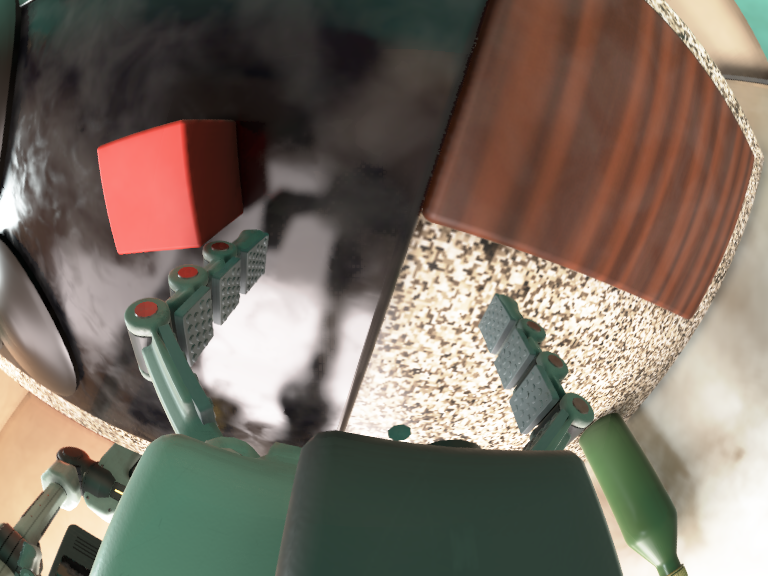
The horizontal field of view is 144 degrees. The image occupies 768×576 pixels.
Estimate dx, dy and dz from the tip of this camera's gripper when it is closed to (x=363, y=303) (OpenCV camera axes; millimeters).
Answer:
(-10, 12, 27)

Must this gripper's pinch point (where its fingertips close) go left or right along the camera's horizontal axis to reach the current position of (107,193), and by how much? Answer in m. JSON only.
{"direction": "left", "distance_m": 0.114}

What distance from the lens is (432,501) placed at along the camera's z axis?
0.76 inches

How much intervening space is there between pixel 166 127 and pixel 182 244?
0.05 meters

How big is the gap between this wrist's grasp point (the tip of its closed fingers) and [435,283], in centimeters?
5.6

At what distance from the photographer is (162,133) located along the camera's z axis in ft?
0.26

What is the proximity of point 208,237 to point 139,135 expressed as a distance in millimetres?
52

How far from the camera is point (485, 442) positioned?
29.6 centimetres

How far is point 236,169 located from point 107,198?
65 millimetres

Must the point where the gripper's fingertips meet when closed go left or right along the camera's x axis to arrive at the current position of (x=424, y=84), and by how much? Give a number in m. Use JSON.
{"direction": "right", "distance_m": 0.021}

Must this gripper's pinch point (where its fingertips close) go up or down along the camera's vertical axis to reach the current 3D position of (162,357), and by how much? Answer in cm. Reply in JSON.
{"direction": "down", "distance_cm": 2.0}

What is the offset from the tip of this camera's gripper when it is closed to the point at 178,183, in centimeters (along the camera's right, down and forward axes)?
(-7.4, -3.5, -6.0)

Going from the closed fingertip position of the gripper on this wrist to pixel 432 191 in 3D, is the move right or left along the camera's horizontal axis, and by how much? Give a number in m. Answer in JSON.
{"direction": "right", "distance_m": 0.027}

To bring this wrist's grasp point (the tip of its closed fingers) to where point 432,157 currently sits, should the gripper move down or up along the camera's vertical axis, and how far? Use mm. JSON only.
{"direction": "up", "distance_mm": 62}

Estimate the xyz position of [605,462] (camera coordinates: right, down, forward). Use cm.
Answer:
(27.2, 21.4, 26.1)

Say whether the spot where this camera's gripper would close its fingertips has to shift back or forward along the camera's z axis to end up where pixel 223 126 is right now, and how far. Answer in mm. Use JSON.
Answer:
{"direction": "back", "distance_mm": 40}

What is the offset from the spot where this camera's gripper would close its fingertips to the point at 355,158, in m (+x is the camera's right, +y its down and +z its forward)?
(-0.012, -0.059, -0.012)

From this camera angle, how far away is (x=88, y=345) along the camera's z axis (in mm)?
184

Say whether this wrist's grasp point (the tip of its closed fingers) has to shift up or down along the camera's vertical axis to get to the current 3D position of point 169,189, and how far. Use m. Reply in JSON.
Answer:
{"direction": "up", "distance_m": 0.034}

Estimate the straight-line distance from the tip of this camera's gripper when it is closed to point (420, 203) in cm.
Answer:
4.6
